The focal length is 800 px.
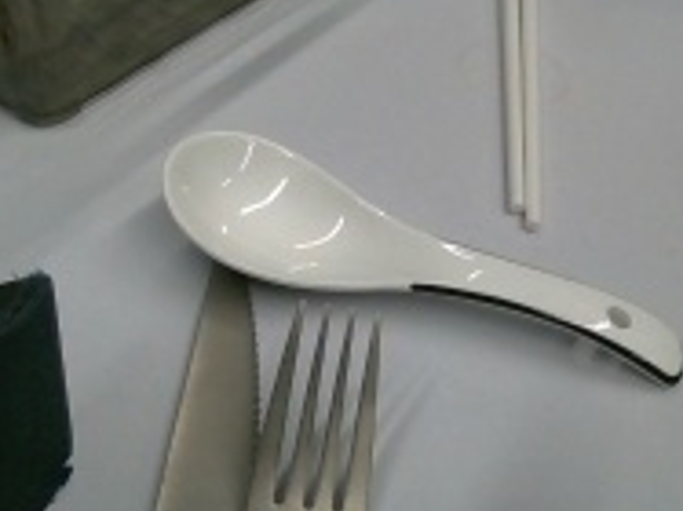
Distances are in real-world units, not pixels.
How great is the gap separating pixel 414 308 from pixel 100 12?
12.6cm

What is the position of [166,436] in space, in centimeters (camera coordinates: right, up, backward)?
(-3.7, -3.9, -17.1)

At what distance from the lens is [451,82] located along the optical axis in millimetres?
272

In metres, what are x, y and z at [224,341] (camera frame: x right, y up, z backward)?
(-0.027, -0.020, -0.187)

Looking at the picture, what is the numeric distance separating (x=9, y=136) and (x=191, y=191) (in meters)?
0.07

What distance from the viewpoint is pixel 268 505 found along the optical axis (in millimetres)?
160

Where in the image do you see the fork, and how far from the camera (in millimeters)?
[312,501], 162 millimeters

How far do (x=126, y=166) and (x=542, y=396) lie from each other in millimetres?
131

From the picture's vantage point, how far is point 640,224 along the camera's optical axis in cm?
22.9

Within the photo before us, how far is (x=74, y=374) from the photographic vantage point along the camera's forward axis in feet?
0.59

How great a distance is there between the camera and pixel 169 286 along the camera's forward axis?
20.0 centimetres

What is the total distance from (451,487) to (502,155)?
0.12 m

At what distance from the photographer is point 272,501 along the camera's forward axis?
0.529 feet

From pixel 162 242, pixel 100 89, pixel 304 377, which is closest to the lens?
pixel 304 377

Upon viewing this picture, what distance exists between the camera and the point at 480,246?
0.22 metres

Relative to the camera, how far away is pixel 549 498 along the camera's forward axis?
6.57 inches

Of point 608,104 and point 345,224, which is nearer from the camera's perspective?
point 345,224

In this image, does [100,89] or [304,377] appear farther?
[100,89]
